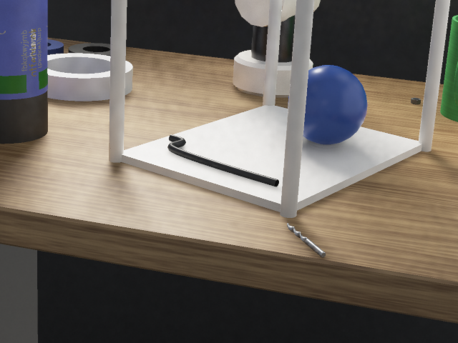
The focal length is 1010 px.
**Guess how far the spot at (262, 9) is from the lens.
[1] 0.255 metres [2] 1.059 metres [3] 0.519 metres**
2

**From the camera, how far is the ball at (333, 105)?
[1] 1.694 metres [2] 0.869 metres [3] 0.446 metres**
2

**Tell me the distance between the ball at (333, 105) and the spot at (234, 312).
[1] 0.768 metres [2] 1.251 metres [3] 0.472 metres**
1

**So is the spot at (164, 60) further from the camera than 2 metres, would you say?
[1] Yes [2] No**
2

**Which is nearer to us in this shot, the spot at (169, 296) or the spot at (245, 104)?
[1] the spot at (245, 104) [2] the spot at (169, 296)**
1

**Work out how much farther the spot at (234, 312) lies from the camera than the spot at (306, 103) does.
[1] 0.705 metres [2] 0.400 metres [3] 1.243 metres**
1

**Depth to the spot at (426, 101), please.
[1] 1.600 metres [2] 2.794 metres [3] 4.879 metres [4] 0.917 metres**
4

